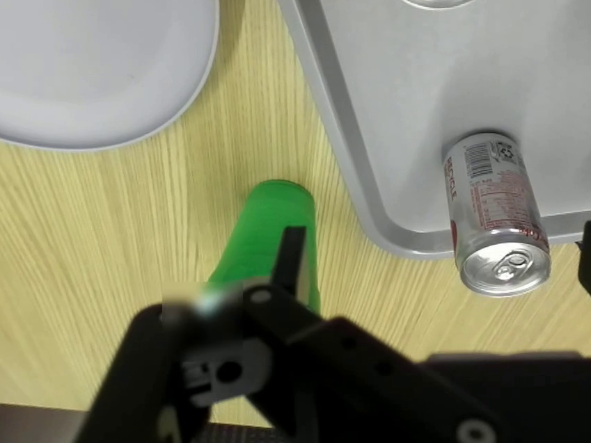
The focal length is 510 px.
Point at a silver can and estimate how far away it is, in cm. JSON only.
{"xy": [501, 199], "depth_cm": 31.1}
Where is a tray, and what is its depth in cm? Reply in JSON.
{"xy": [372, 81], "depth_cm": 33.9}
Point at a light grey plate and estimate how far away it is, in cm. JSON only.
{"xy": [51, 33], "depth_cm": 32.3}
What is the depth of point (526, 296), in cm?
50.5
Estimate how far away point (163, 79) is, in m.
0.341
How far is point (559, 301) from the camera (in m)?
0.508
